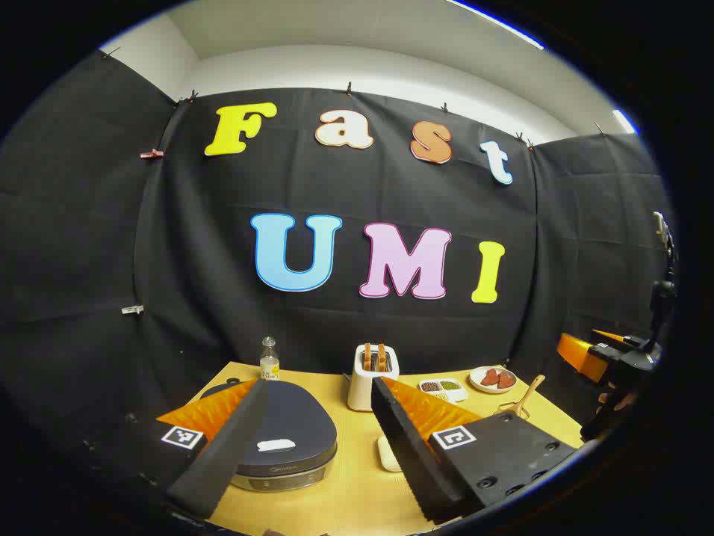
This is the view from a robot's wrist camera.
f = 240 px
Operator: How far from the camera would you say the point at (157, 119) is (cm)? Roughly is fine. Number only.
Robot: 61
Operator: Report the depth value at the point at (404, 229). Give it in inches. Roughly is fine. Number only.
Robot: 35
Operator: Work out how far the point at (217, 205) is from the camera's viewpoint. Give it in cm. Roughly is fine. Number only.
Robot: 79
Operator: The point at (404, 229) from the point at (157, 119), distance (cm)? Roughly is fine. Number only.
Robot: 130
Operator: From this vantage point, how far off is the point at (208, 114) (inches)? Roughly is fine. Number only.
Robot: 30
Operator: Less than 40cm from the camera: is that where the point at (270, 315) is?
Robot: nope
